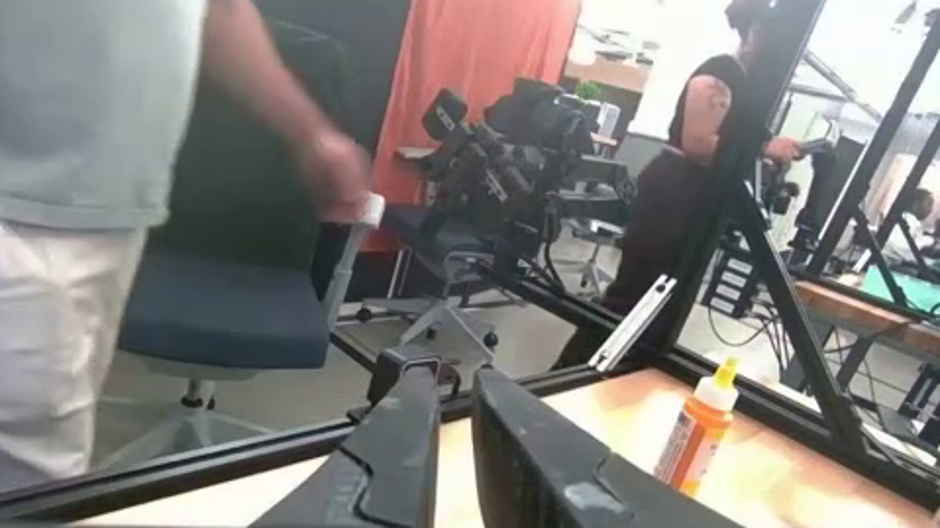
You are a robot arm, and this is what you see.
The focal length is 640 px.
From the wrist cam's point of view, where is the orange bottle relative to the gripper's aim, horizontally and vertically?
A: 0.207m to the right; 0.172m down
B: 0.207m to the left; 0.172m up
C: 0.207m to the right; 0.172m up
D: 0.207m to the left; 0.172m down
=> A
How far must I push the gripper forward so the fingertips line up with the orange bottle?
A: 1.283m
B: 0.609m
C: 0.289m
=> C
